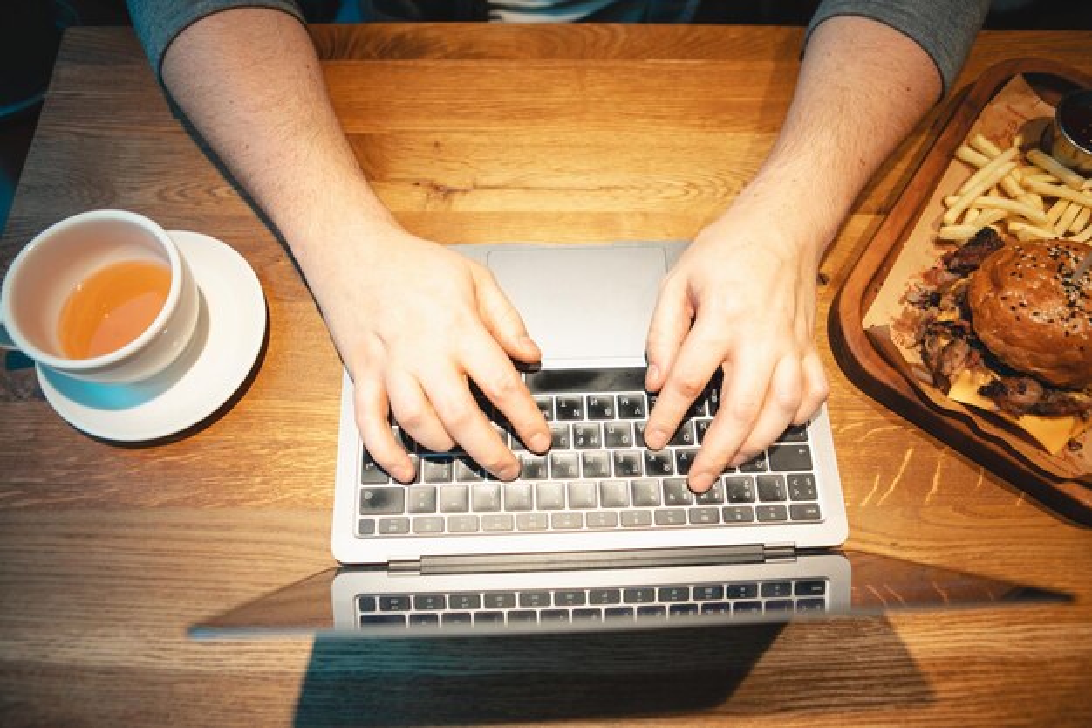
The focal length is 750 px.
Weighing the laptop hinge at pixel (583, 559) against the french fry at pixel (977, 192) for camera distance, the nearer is the laptop hinge.
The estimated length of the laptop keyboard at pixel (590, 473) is 27.2 centimetres.
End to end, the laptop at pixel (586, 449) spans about 29.6 centimetres.
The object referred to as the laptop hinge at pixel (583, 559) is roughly 21.7 centimetres long.
